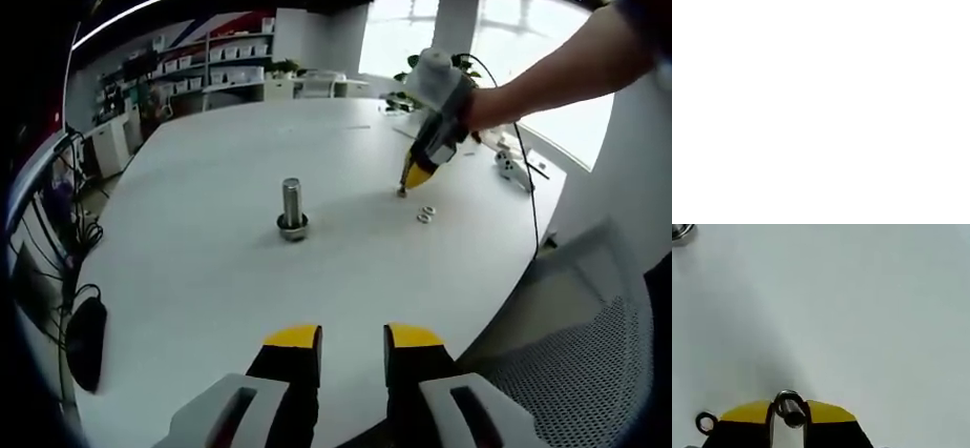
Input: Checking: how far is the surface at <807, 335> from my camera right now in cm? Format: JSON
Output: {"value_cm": 15.8}
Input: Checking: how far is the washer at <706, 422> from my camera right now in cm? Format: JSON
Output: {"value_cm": 12.7}
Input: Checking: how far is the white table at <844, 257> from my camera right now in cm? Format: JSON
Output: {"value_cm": 18.1}
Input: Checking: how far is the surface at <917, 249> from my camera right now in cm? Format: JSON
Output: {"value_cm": 20.7}
